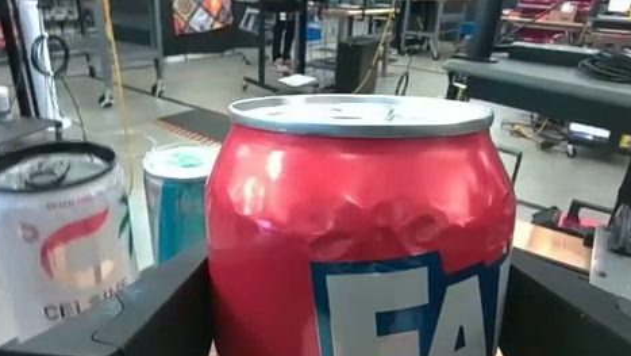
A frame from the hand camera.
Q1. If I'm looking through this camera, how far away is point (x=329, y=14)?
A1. About 170.8 in.

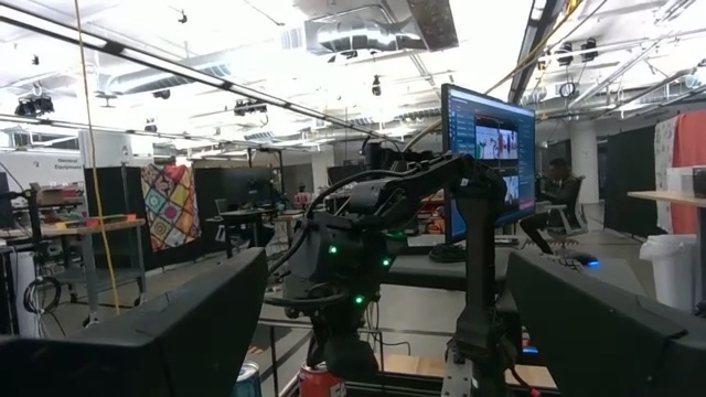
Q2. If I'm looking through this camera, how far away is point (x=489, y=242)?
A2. About 23.5 in.

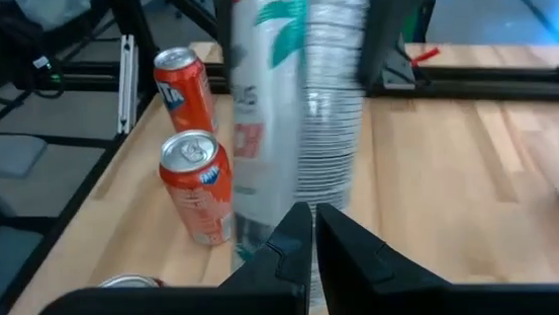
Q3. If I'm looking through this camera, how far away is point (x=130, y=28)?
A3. About 21.2 in.

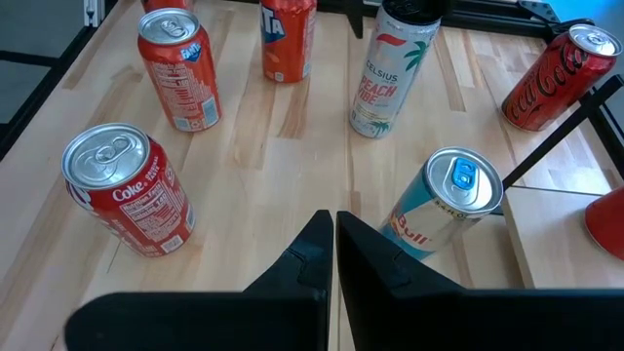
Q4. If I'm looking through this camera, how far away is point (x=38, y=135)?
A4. About 14.0 in.

